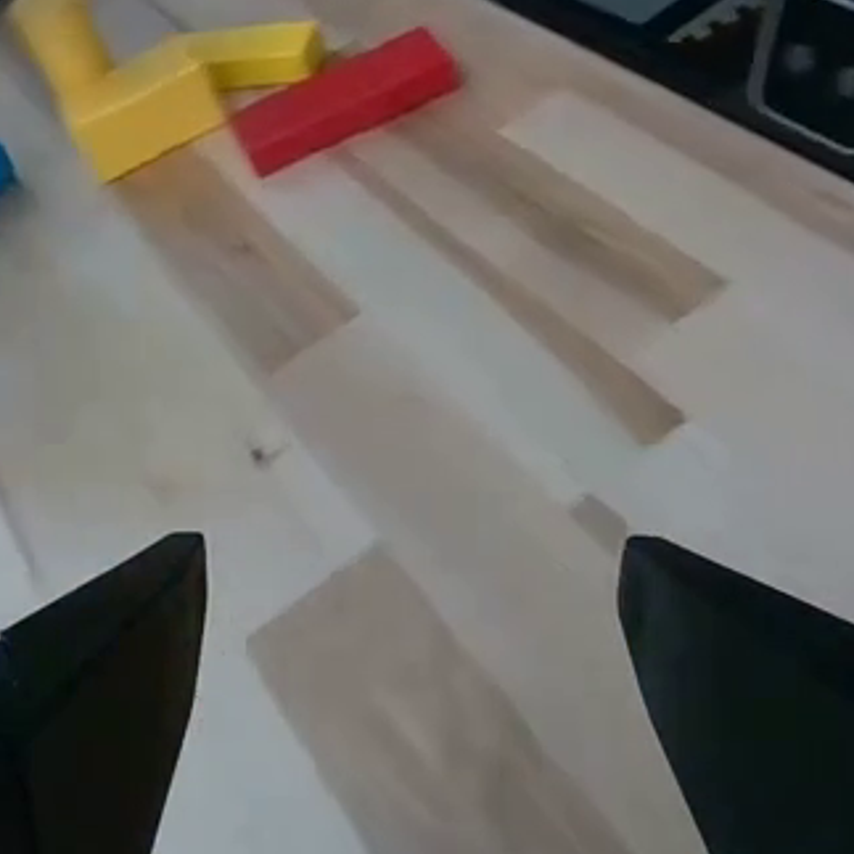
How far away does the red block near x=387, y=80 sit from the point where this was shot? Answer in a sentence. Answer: The depth is 33.4 cm.
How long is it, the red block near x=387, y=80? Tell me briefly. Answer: Looks like 8.7 cm.
